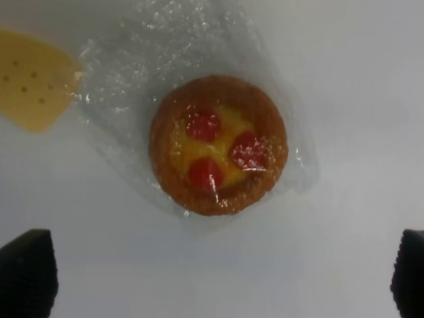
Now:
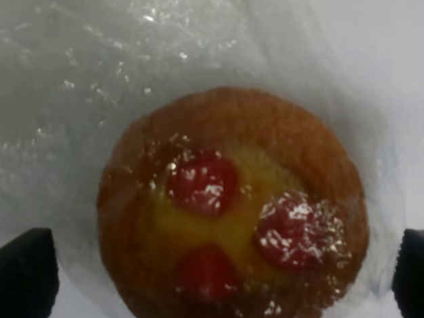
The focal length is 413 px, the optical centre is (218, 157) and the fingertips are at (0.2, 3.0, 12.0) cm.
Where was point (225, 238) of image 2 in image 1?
[215, 155]
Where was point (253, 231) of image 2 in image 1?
[229, 151]
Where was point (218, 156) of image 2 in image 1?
[213, 112]
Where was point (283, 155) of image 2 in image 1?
[245, 113]
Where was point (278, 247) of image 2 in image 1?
[241, 159]
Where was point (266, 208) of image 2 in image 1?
[235, 139]
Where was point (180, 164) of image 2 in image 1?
[193, 115]
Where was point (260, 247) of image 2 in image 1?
[232, 159]
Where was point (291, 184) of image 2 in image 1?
[248, 127]
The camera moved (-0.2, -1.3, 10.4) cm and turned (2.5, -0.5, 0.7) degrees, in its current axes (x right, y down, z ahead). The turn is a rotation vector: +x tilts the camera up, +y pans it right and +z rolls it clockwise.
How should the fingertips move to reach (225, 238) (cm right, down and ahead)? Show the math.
In image 1: (215, 155)
Lens distortion: small
Corrected for the turn = (215, 155) rotated by (-2.5, 0.5, -0.7) degrees = (219, 173)
Disparity in y = 173 - 238 = -65 px
Pixels from centre = 173 - 157 = 16 px
Depth = (focal length * move down - pixels from centre * move ahead) / disparity = (413 * (-1.3) - 16 * 10.4) / (-65) = (-536.9 - 166.4) / (-65) = -703.3 / (-65) = 10.8 cm
Right of the camera = (x - centre x) * depth / focal length = (225 - 218) * 10.8 / 413 = 0.2 cm
Down from the camera = (y - centre y) * depth / focal length = (238 - 157) * 10.8 / 413 = 2.1 cm
Offset = (right, down, depth) - fingertips = (0.2, 2.1, 10.8) - (0.2, 3.0, 12.0) = (0.0, -0.9, -1.2) cm
Between the fingers? maybe
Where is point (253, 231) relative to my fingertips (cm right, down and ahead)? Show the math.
In image 1: (229, 151)
Lens distortion: small
Corrected for the turn = (229, 151) rotated by (-2.5, 0.5, -0.7) degrees = (233, 169)
Disparity in y = 169 - 231 = -62 px
Pixels from centre = 169 - 157 = 12 px
Depth = (focal length * move down - pixels from centre * move ahead) / disparity = (413 * (-1.3) - 12 * 10.4) / (-62) = (-536.9 - 124.8) / (-62) = -661.7 / (-62) = 10.7 cm
Right of the camera = (x - centre x) * depth / focal length = (253 - 218) * 10.7 / 413 = 0.9 cm
Down from the camera = (y - centre y) * depth / focal length = (231 - 157) * 10.7 / 413 = 1.9 cm
Offset = (right, down, depth) - fingertips = (0.9, 1.9, 10.7) - (0.2, 3.0, 12.0) = (0.7, -1.1, -1.3) cm
Between the fingers? maybe
